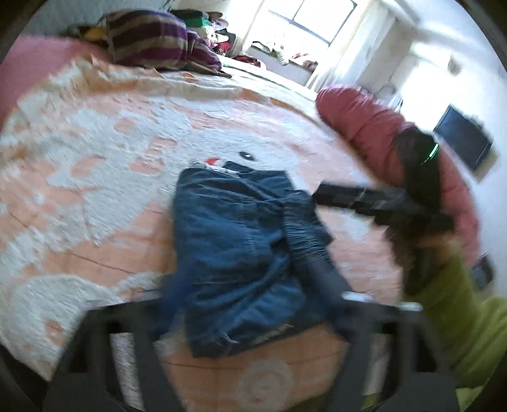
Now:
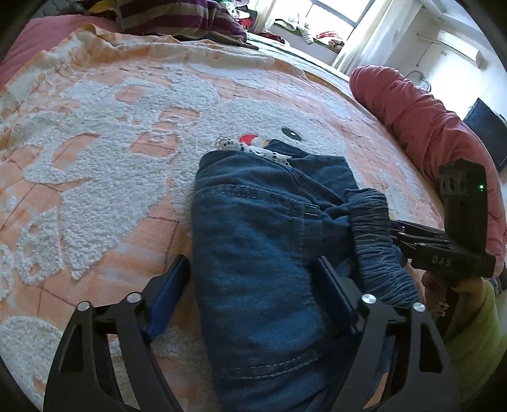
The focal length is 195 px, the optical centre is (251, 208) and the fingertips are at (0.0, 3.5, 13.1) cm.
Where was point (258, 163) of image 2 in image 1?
[215, 176]
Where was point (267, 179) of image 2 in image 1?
[220, 184]
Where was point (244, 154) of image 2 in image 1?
[206, 170]
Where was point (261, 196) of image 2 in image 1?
[214, 192]
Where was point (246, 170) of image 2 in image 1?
[206, 180]
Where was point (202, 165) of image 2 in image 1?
[179, 179]
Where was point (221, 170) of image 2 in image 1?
[190, 180]
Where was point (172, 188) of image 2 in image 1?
[159, 194]
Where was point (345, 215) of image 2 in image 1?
[277, 205]
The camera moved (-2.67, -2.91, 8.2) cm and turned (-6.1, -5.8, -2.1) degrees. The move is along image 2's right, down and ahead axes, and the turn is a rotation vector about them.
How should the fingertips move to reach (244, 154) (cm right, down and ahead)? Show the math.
Same point in image 1: (206, 170)
Lens distortion: too large to triangulate
Depth by eye: about 13.3 cm
Right of the camera = (x - centre x) * depth / focal length = (244 - 251) * 13.3 / 195 = -0.5 cm
Down from the camera = (y - centre y) * depth / focal length = (154 - 208) * 13.3 / 195 = -3.7 cm
From the fingertips = (right, down, depth) - fingertips = (-0.5, -3.7, 13.3) - (0.0, 3.5, 13.1) = (-0.5, -7.2, 0.2) cm
Would closing now pinch that exact spot? no
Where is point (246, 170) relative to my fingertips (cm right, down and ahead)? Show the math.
Same point in image 1: (206, 180)
Lens distortion: too large to triangulate
Depth by eye: about 12.1 cm
Right of the camera = (x - centre x) * depth / focal length = (246 - 251) * 12.1 / 195 = -0.3 cm
Down from the camera = (y - centre y) * depth / focal length = (170 - 208) * 12.1 / 195 = -2.4 cm
From the fingertips = (right, down, depth) - fingertips = (-0.3, -2.4, 12.1) - (0.0, 3.5, 13.1) = (-0.3, -5.9, -1.0) cm
Would closing now pinch that exact spot? no
